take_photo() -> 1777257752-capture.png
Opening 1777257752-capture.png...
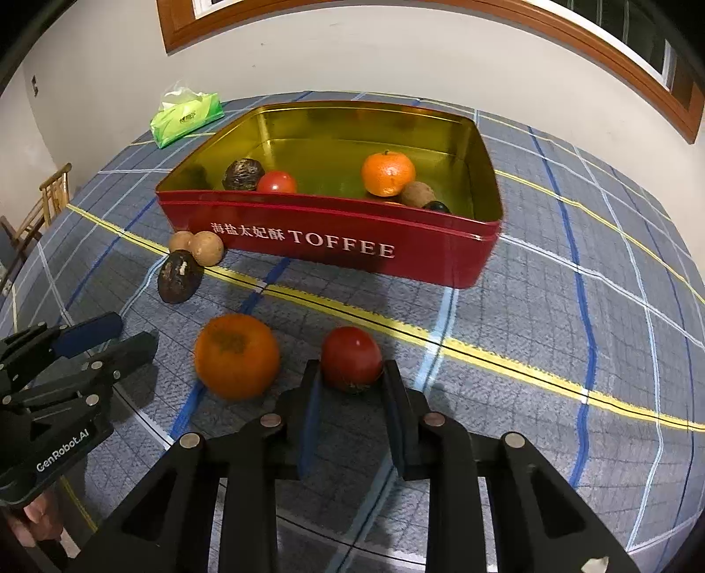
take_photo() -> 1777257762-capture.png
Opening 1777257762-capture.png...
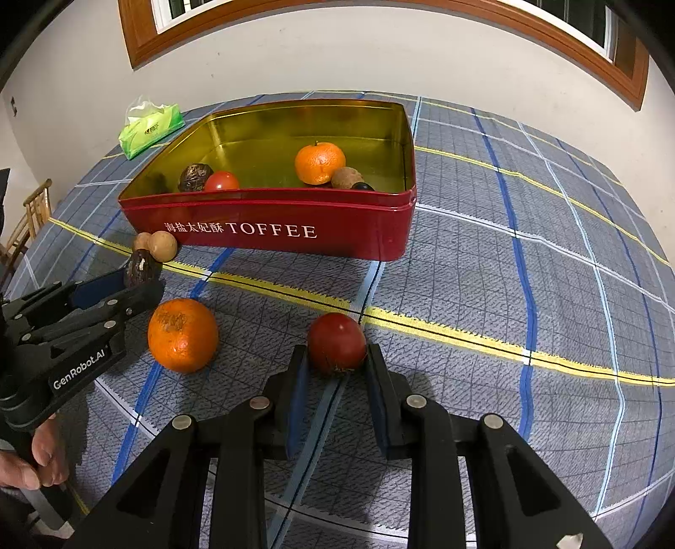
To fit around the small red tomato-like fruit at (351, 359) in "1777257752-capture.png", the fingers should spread 2.7 cm.
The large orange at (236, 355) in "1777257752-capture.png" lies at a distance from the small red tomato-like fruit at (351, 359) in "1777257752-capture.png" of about 4.8 cm.
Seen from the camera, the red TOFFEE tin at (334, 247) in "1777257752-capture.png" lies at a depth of 15.3 cm.
